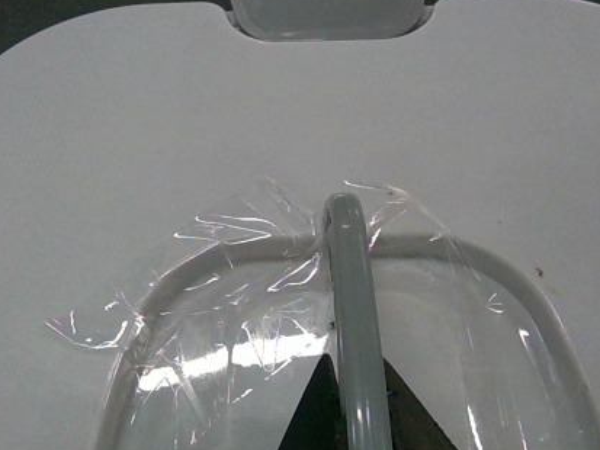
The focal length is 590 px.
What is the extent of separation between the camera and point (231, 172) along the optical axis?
14.9cm

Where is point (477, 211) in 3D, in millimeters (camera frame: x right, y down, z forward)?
(41, -3, 137)

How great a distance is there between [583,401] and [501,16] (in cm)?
11.8

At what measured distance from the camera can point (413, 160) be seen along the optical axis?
14.7 cm

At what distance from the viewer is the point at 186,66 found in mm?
172

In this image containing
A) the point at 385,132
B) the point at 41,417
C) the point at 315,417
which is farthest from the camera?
the point at 385,132

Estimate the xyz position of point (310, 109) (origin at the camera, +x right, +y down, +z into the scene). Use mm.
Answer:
(3, -31, 159)

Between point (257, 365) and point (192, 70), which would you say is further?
point (192, 70)

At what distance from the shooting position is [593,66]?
0.166m

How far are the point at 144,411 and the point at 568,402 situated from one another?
83 millimetres

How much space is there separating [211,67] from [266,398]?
0.100 meters

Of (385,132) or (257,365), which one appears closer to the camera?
(257,365)

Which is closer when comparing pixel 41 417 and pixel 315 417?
pixel 315 417

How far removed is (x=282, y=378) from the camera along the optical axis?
11.6 centimetres

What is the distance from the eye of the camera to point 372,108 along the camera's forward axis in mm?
158

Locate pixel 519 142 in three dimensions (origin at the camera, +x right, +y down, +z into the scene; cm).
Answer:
(5.6, -2.1, 15.0)

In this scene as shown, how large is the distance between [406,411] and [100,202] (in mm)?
99

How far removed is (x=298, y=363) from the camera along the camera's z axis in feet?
0.387

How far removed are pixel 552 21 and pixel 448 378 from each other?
0.391ft

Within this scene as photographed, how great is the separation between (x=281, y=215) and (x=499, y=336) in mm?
55

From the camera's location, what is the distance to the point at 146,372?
11.9 cm

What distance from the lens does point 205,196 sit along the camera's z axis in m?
0.144

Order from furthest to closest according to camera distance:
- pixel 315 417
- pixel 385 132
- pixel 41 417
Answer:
1. pixel 385 132
2. pixel 41 417
3. pixel 315 417
